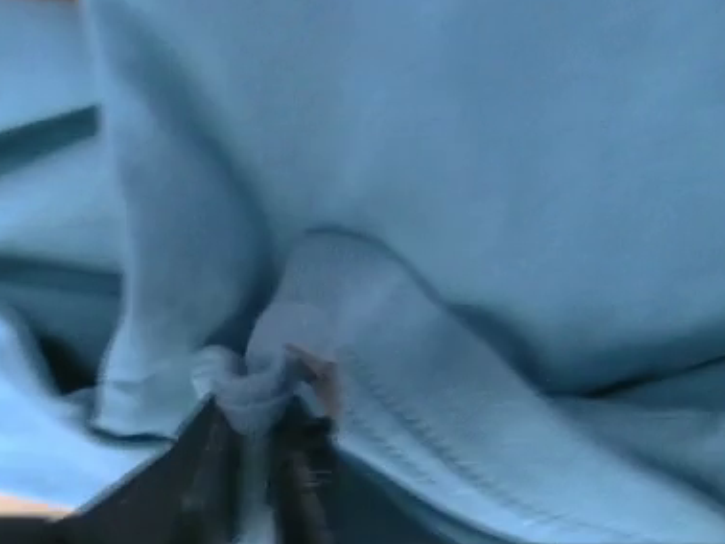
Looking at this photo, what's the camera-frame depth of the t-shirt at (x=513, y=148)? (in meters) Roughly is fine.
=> 0.15 m
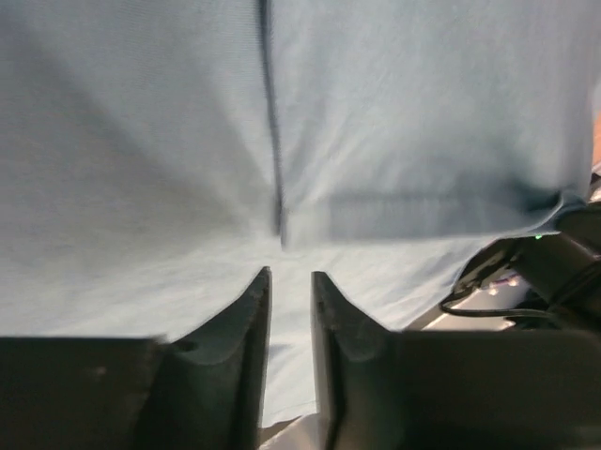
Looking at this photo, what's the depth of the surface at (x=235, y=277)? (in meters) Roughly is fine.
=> 0.19 m
